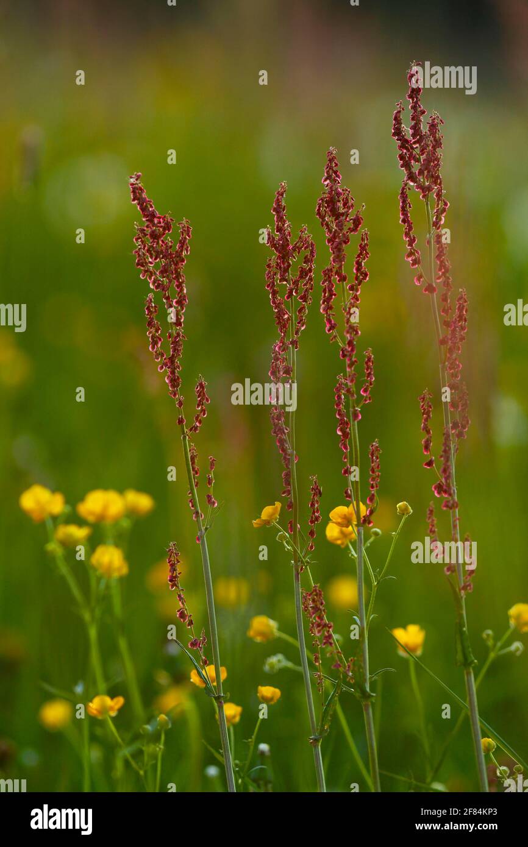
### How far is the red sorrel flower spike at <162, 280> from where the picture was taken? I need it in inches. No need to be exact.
Depth: 28in.

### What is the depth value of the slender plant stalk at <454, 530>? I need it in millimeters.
Roughly 690mm.

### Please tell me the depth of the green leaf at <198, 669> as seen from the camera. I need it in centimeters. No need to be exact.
Estimated at 69cm.

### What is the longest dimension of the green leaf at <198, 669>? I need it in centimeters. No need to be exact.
It's 4cm long.

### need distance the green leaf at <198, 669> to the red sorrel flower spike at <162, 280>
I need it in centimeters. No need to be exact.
About 23cm apart.

